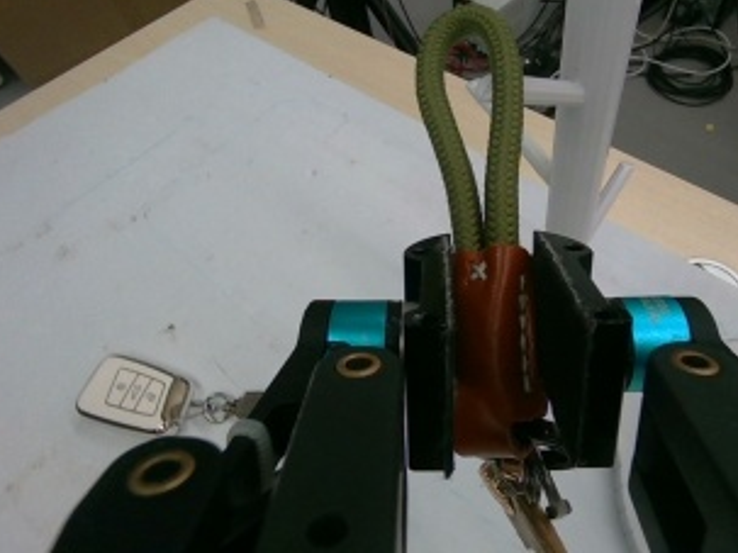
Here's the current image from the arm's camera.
### In this image, is the fob narrower than 80 mm? (yes/no)
Yes.

